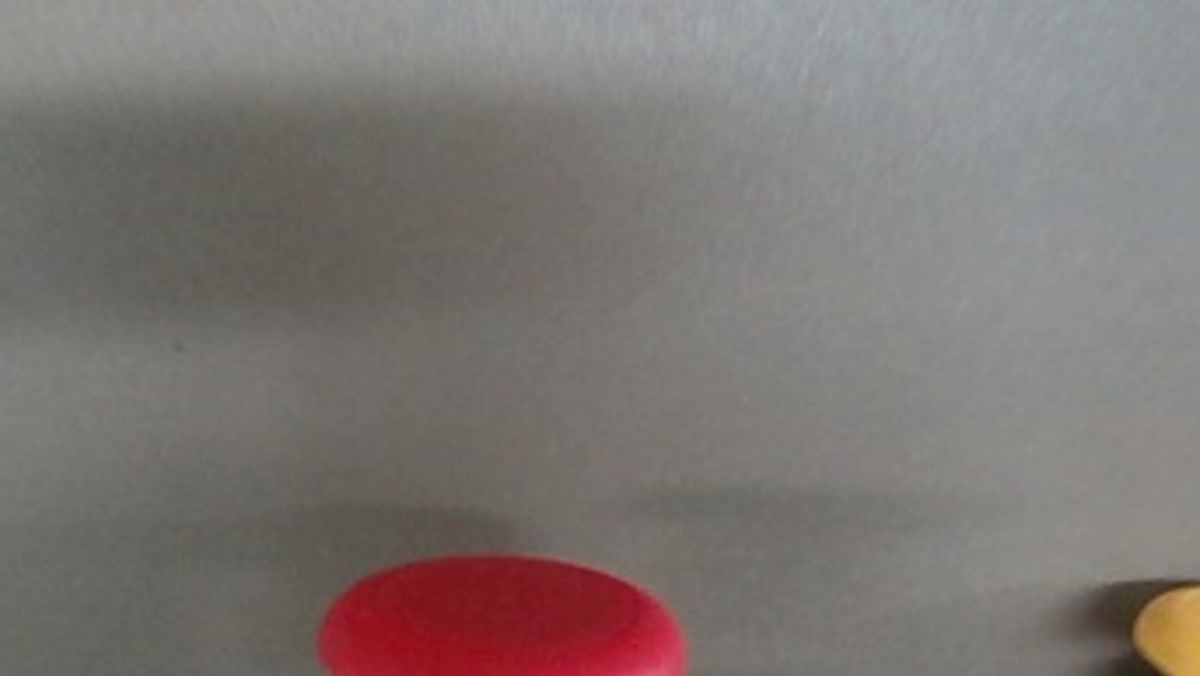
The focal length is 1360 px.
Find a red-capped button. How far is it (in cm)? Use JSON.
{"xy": [498, 656], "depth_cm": 13.7}
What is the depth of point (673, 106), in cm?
17.4
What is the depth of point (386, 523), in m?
0.18
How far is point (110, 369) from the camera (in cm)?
17.9
